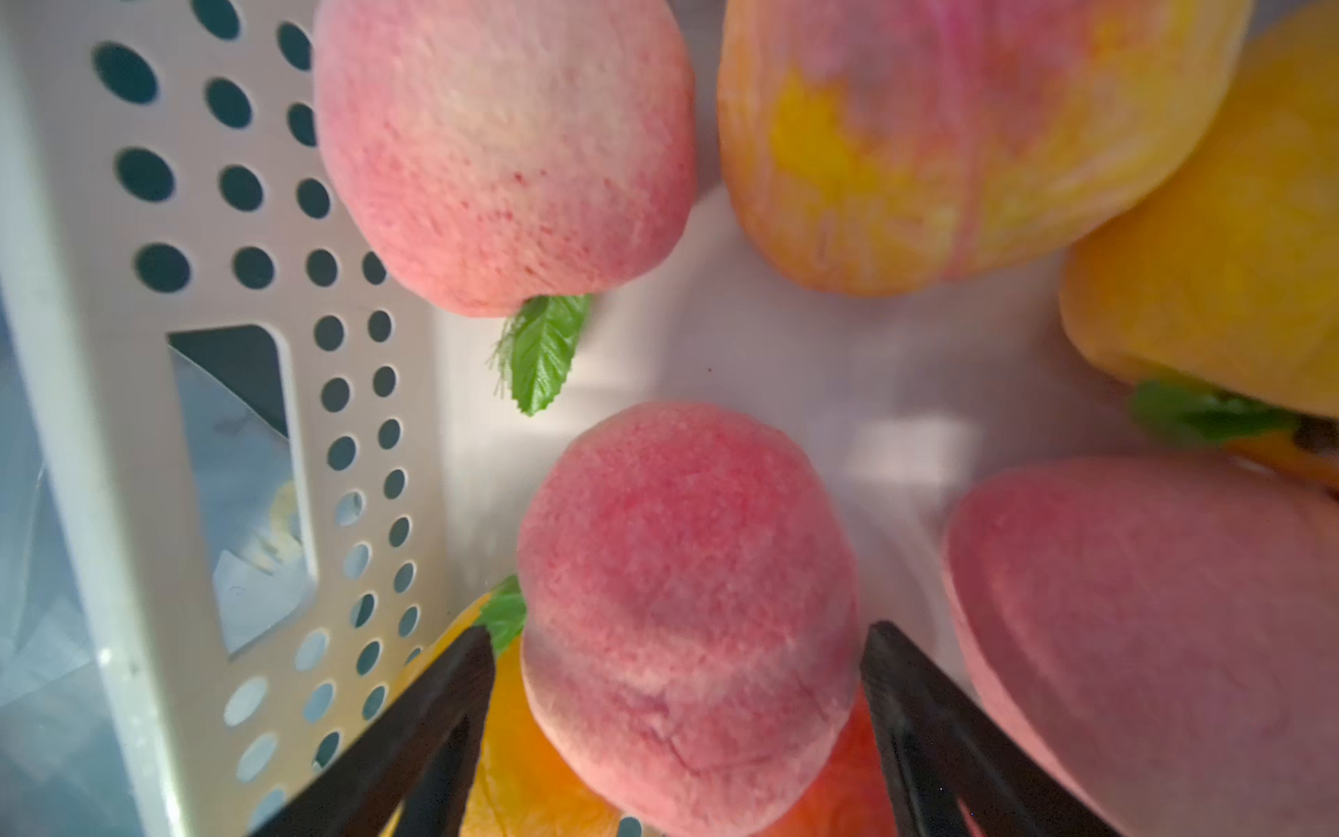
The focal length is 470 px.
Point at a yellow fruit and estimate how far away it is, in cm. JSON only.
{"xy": [1201, 286], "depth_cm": 7.2}
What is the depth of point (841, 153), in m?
0.068
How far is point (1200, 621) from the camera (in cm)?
7.2
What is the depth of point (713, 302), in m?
0.131
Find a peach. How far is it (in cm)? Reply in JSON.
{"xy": [504, 117], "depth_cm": 7.0}
